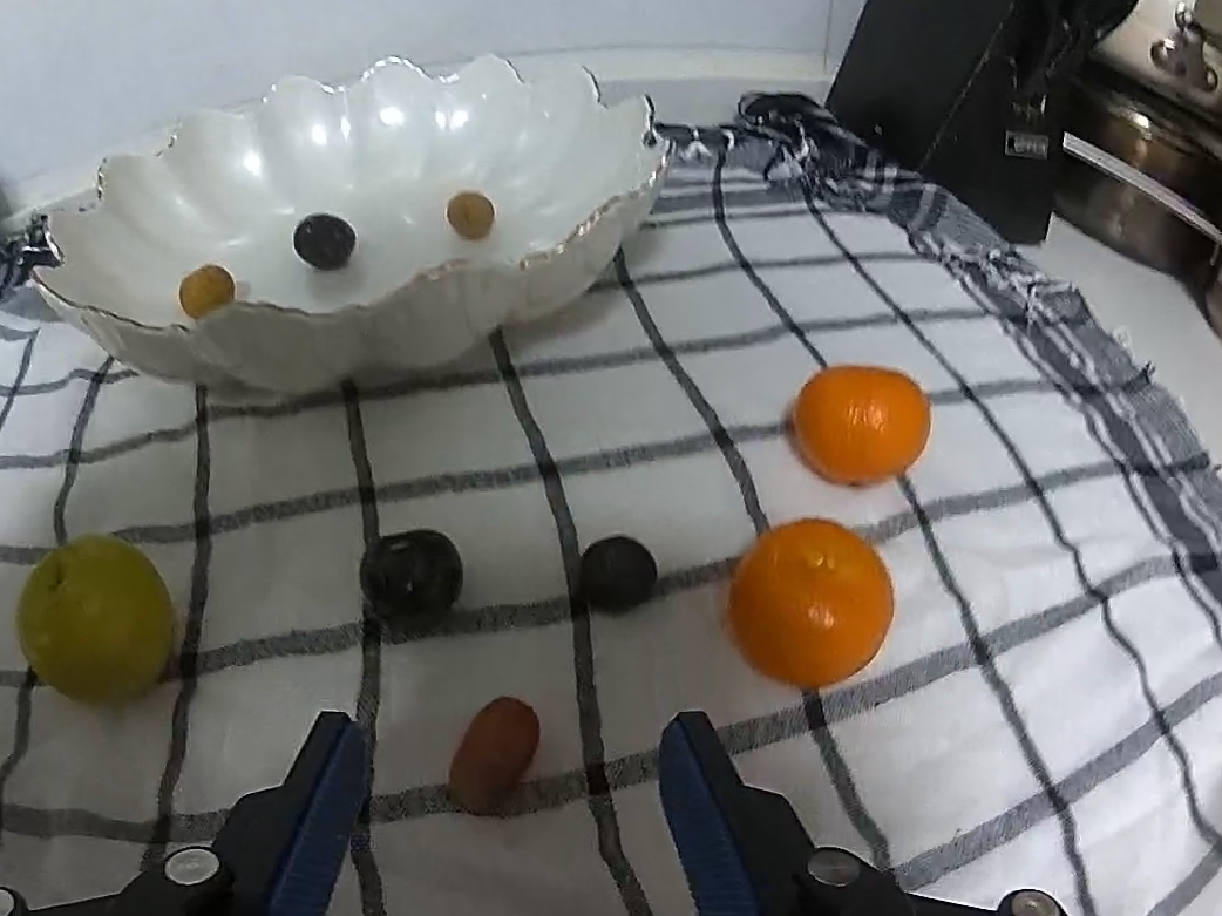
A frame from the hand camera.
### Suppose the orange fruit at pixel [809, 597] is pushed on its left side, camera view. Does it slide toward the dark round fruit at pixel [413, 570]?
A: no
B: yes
A: no

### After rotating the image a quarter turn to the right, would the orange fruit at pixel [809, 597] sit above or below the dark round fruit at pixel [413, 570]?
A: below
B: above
A: below

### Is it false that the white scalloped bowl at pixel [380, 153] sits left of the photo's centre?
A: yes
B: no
B: no

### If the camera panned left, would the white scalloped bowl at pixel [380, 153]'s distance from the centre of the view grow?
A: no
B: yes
A: no

